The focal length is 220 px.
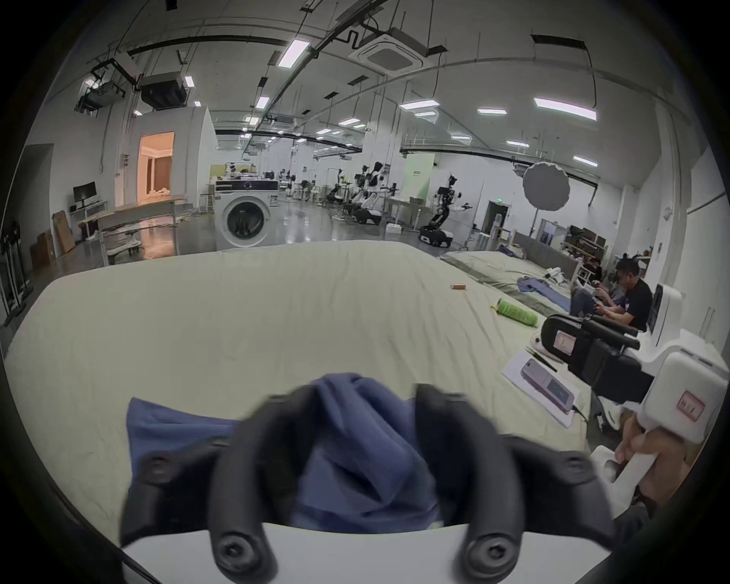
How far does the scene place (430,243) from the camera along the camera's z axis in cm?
426.8

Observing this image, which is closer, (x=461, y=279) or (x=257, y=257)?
(x=257, y=257)

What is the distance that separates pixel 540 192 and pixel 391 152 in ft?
18.089

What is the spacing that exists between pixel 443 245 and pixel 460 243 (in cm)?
66.6

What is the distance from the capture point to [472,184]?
165.42 inches

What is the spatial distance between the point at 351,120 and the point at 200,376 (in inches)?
350.31

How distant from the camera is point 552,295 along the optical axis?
135.7cm

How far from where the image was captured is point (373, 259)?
88.4 centimetres

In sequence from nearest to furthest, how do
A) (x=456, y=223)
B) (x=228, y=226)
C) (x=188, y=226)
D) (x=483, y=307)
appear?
1. (x=483, y=307)
2. (x=228, y=226)
3. (x=188, y=226)
4. (x=456, y=223)

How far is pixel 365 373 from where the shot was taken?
1.171 feet

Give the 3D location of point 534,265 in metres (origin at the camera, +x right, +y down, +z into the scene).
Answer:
(2.425, -0.386, 2.459)

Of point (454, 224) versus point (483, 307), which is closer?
point (483, 307)

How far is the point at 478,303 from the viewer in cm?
69.5

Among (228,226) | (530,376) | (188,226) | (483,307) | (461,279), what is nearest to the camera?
(530,376)

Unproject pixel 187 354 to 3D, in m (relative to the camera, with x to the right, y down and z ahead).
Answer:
(-0.320, 0.112, 0.290)

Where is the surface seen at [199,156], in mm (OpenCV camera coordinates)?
(-4664, -3835, 4031)

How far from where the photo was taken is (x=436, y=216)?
13.869ft

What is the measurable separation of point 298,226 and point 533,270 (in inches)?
163.23

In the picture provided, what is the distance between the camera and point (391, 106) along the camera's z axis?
554.6 cm

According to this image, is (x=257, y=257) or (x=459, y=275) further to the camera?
(x=459, y=275)

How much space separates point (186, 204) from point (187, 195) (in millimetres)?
267

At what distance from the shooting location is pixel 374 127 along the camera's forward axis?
5.931 m

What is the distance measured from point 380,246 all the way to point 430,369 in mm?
829
